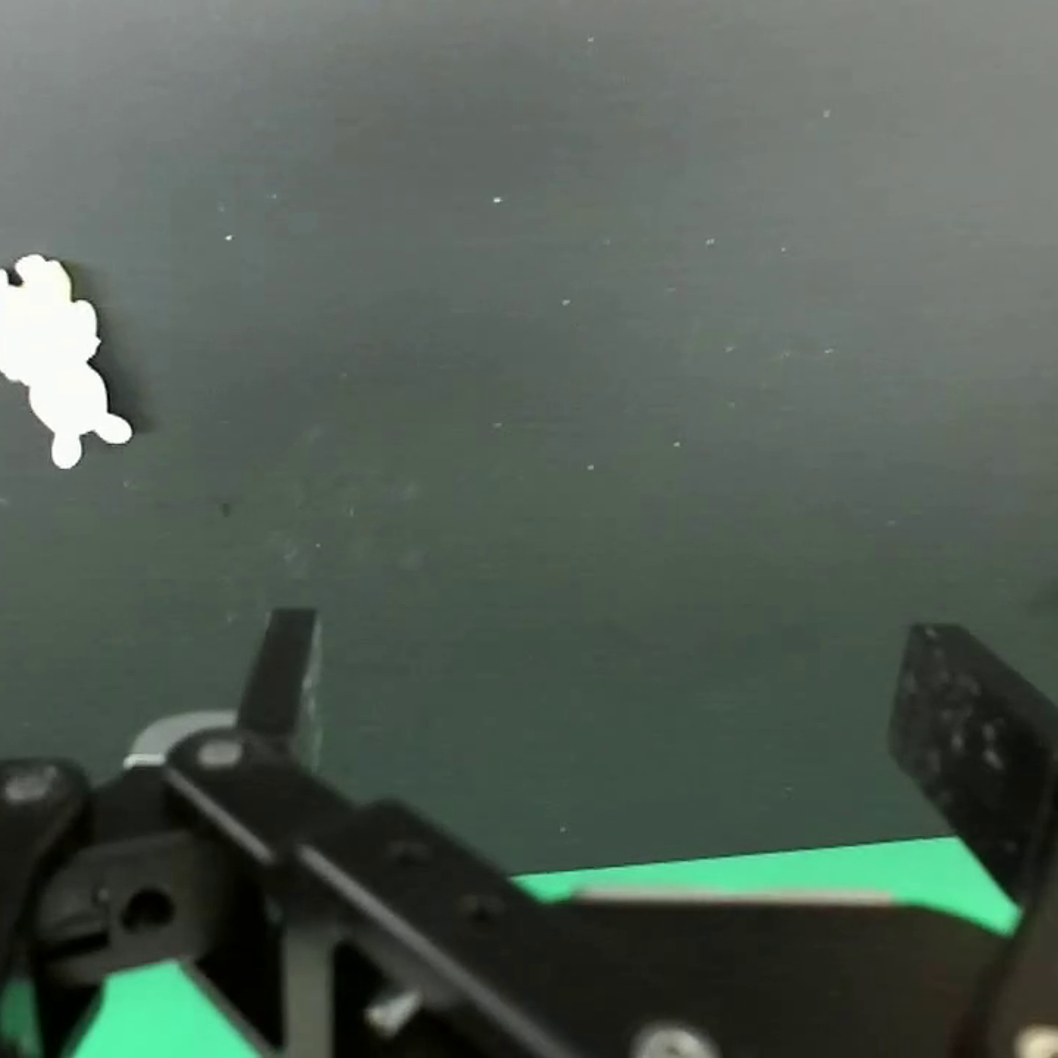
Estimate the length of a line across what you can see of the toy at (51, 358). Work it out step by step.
Actual size ≈ 8.2 cm
Edge pixels: (10, 270), (87, 435)
Apparent size = √((87 - 10)² + (435 - 270)²) = 182 px
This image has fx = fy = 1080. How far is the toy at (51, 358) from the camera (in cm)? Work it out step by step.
Depth = focal length · actual size / apparent size = 1080 · 8.2 / 182 = 48.7 cm
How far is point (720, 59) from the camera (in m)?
0.451
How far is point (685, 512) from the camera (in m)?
0.586
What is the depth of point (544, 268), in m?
0.501
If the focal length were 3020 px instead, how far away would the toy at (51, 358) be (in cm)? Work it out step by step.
Depth = focal length · actual size / apparent size = 3020 · 8.2 / 182 = 136.1 cm
